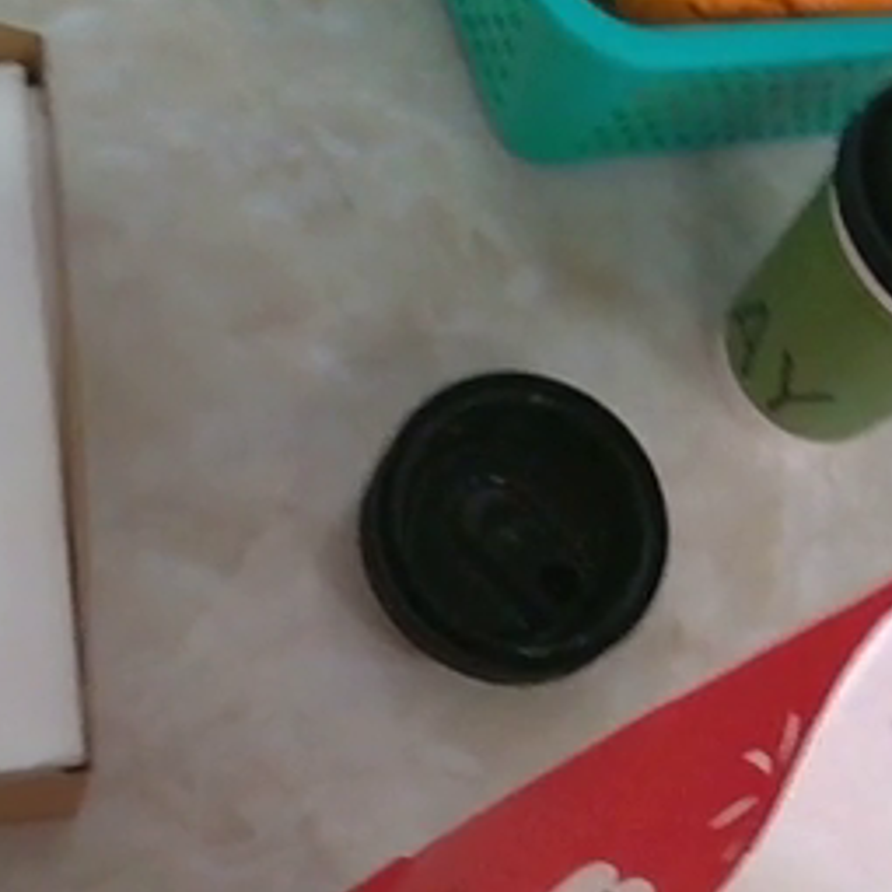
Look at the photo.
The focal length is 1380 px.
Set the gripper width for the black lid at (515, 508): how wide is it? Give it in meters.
0.088 meters
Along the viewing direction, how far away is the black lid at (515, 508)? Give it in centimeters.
41.2 centimeters
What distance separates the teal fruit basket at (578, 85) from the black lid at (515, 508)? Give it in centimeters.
13.1 centimeters
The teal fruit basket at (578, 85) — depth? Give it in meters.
0.419 meters
